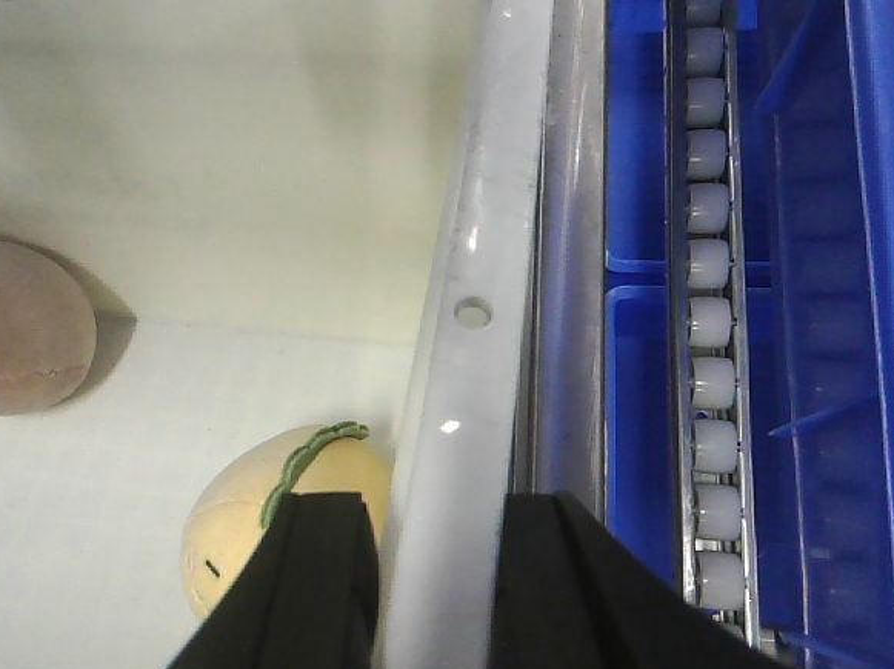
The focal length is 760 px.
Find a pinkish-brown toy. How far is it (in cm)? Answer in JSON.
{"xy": [2, 329], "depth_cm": 32.6}
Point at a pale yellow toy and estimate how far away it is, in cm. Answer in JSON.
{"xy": [257, 509], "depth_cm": 26.2}
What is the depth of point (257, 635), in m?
0.08
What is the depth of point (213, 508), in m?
0.27
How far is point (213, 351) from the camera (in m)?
0.39
